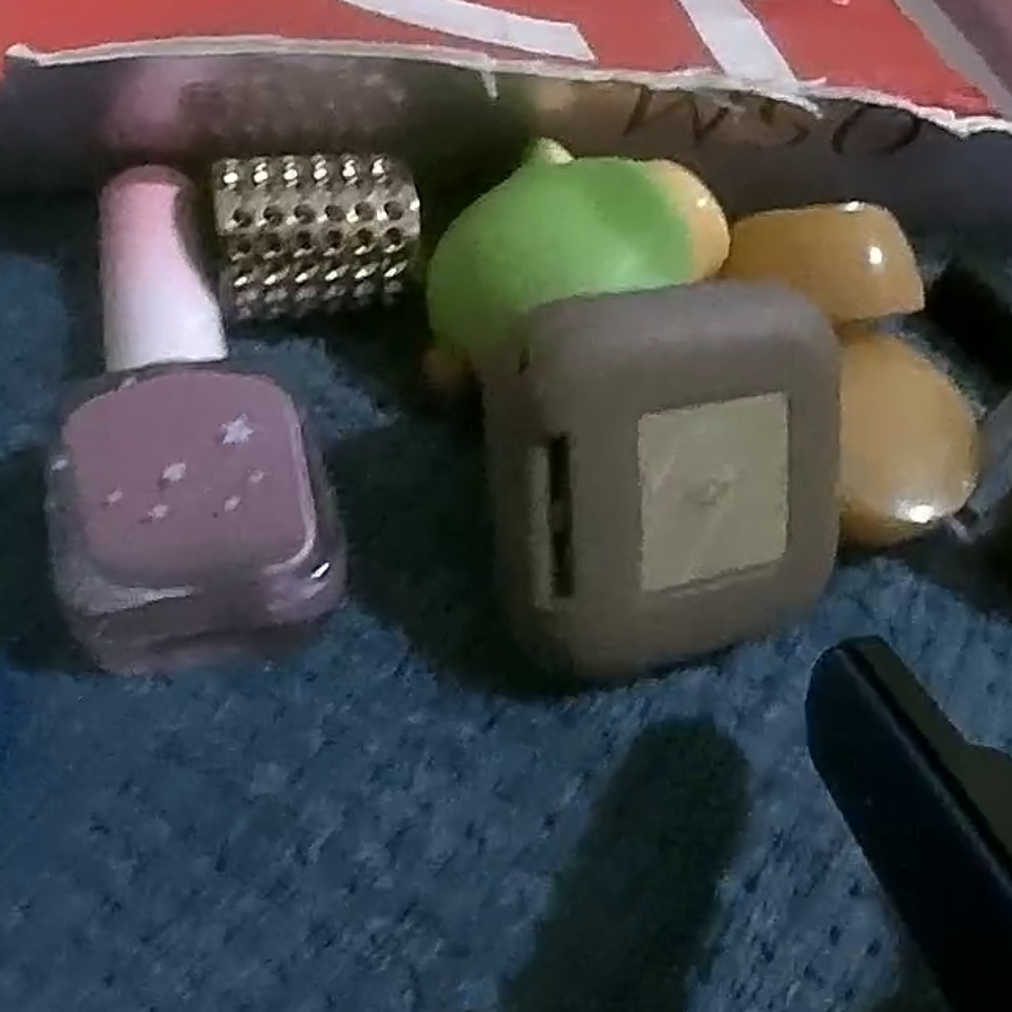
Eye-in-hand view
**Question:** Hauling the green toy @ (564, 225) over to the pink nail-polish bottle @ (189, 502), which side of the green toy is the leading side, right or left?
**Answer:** left

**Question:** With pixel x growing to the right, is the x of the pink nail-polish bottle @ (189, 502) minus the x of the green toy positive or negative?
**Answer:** negative

